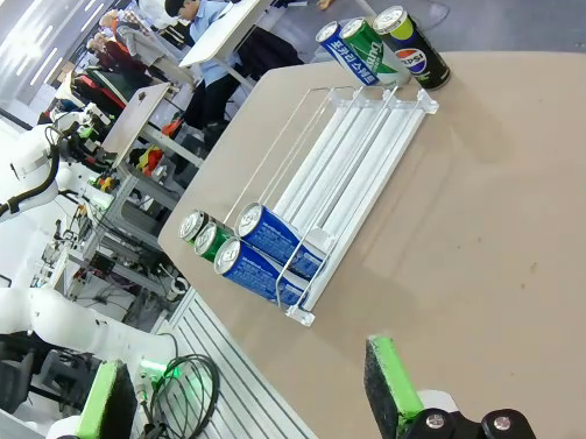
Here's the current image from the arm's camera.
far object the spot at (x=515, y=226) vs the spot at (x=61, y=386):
spot at (x=61, y=386)
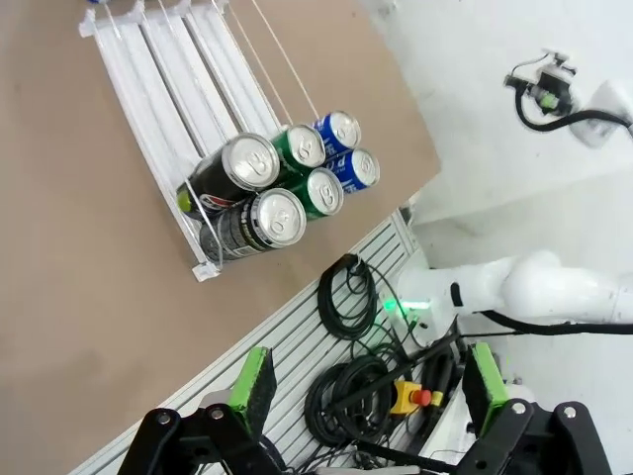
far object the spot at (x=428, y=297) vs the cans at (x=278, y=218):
spot at (x=428, y=297)
